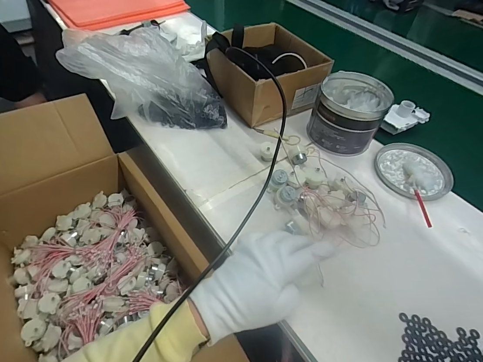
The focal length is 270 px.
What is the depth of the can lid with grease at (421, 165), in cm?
49.7
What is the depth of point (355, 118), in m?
0.456
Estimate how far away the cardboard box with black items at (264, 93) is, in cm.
59.2
